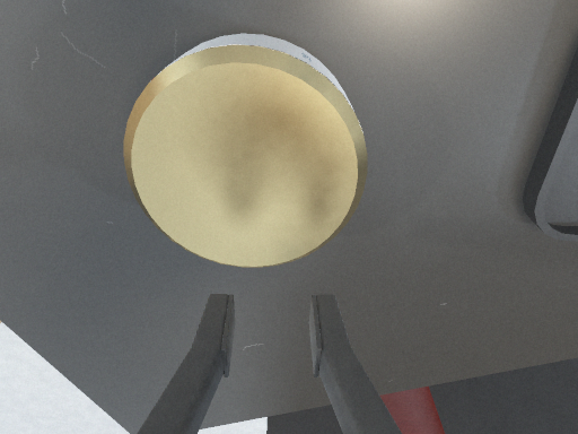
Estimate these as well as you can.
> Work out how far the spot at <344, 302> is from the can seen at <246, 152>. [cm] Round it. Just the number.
12
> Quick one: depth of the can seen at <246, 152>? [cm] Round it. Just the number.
12
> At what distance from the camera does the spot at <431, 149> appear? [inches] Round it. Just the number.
6
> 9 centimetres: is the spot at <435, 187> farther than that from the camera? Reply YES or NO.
YES
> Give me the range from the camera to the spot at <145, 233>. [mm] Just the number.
180
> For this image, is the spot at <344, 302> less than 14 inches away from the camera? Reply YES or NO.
YES
